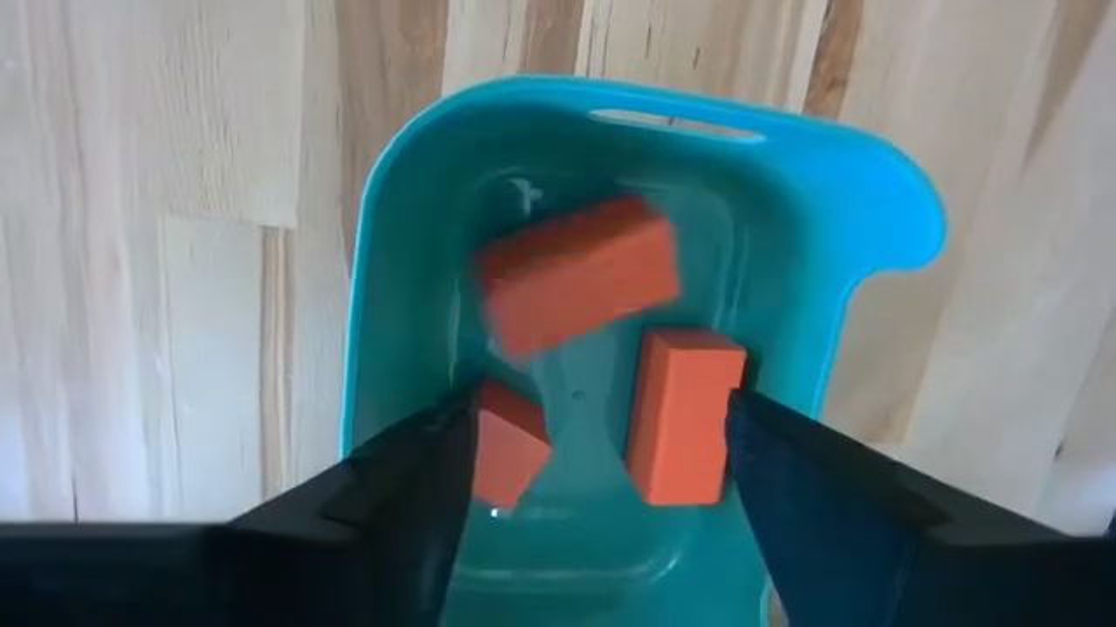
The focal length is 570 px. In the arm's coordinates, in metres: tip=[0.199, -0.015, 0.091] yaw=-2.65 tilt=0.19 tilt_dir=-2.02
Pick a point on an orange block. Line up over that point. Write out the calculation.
Orange block: at (579, 270)
Where the gripper would land: (560, 327)
Error right in the image ≈ 0.005 m
Error up in the image ≈ 0.019 m
Image right, in the arm's axes = (cos(yaw), sin(yaw)) = (cos(-2.65), sin(-2.65)) = (-0.882, -0.472)
Image up, in the arm's axes = (-sin(yaw), cos(yaw)) = (0.472, -0.882)
Move = error right × image right + error up × image up = 0.005 × (-0.882, -0.472) + 0.019 × (0.472, -0.882) = (0.005, -0.019) m
New position = tip + move = (0.199, -0.015) + (0.005, -0.019) = (0.204, -0.034) m
Length of the move = √(0.005² + (-0.019)²) = 0.01965 m
Already lined up (within 0.02 m)? 0.01965 < 0.02, so yes
